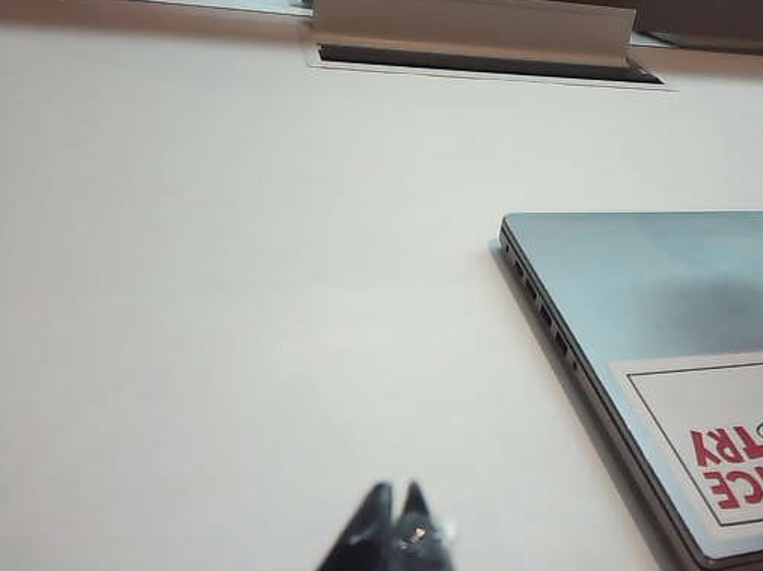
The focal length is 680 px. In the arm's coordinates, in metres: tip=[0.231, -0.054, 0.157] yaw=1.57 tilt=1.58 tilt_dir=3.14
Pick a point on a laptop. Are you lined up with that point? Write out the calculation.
Laptop: pixel (747, 350)
Where the gripper would land, going straight down: below the image
Error right in the image ≈ 0.167 m
Error up in the image ≈ 0.209 m
Image right, in the arm's axes = (cos(yaw), sin(yaw)) = (cos(1.57), sin(1.57)) = (0.001, 1.000)
Image up, in the arm's axes = (-sin(yaw), cos(yaw)) = (-1.000, 0.001)
Move = error right × image right + error up × image up = 0.167 × (0.001, 1.000) + 0.209 × (-1.000, 0.001) = (-0.209, 0.167) m
New position = tip + move = (0.231, -0.054) + (-0.209, 0.167) = (0.022, 0.113) m
Length of the move = √((-0.209)² + 0.167²) = 0.268 m
Lined up (within 0.02 m)? 0.268 ≥ 0.02, so no
